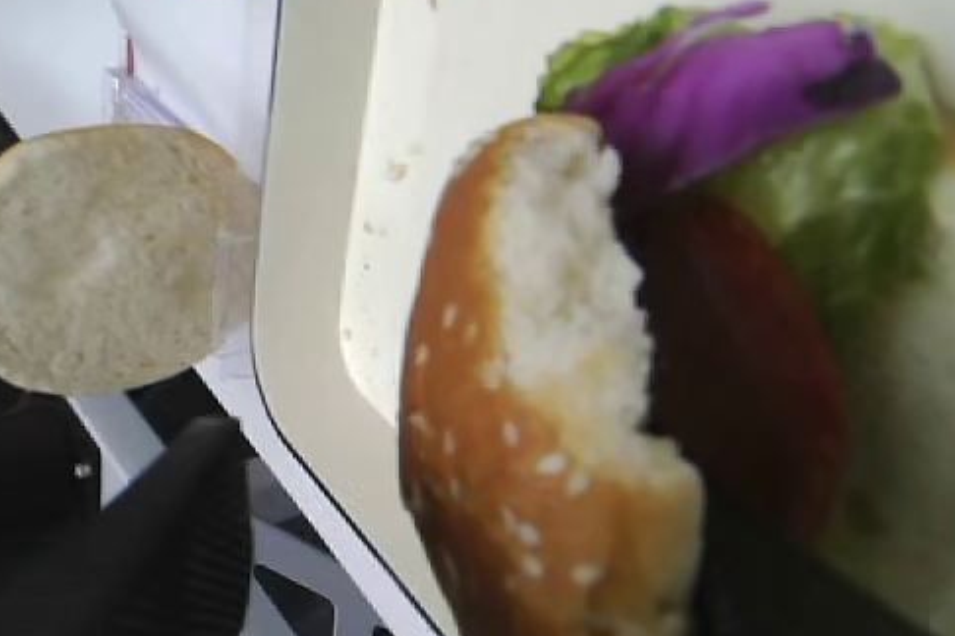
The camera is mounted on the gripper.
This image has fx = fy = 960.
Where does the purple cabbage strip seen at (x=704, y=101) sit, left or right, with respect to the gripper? right
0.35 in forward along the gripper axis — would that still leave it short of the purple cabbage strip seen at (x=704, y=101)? Yes.
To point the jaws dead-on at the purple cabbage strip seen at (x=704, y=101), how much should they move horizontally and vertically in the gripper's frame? Right 1.4 in and up 1.8 in.
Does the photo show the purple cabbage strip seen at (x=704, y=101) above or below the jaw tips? Above.
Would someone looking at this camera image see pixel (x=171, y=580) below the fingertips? Yes.
